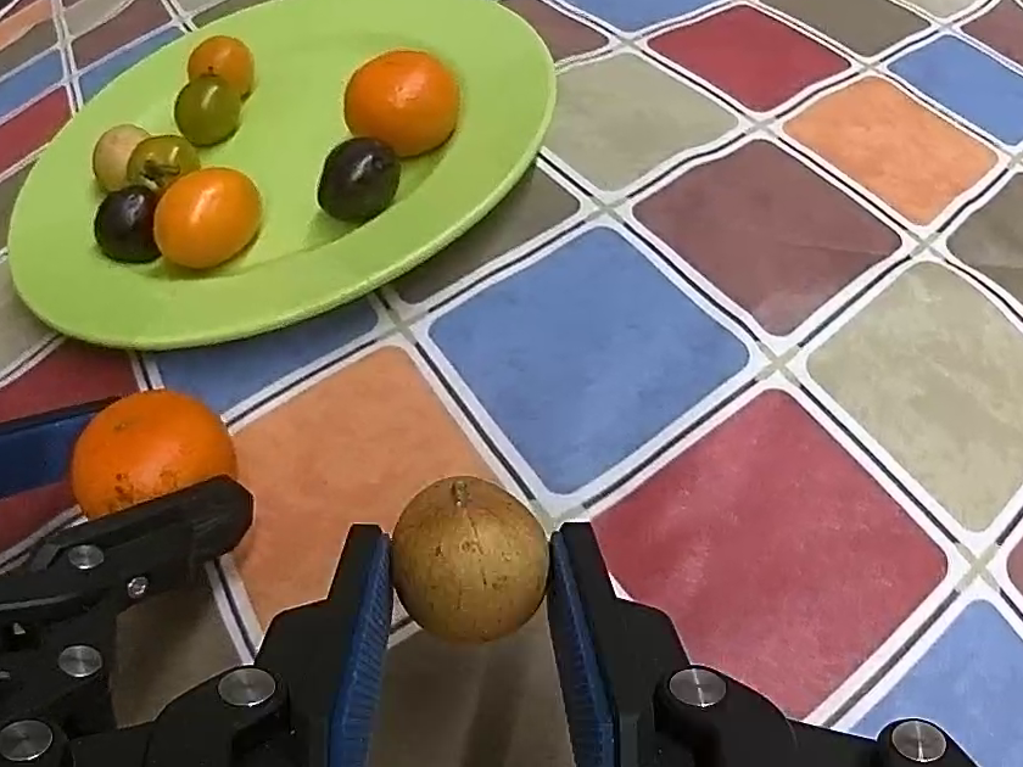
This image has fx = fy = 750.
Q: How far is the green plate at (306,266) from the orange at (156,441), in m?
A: 0.082
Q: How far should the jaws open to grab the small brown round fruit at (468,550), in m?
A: 0.024
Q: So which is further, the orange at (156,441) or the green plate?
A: green plate
